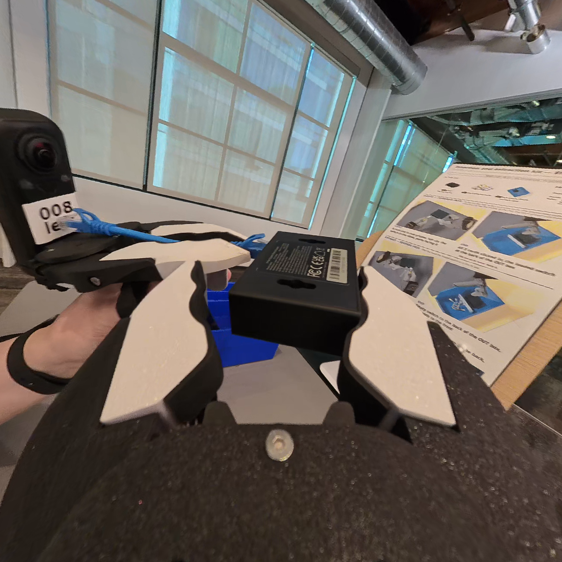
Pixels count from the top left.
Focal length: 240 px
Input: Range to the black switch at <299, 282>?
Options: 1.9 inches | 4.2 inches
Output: 4.2 inches
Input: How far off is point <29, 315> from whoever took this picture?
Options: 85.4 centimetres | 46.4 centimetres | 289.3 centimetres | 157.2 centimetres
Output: 46.4 centimetres
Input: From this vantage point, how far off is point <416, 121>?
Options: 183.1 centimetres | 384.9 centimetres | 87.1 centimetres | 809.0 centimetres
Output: 384.9 centimetres
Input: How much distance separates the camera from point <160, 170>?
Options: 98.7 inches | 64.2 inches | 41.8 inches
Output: 98.7 inches
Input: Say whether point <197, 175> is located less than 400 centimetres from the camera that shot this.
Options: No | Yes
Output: Yes
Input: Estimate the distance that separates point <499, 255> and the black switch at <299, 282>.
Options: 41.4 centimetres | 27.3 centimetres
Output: 41.4 centimetres
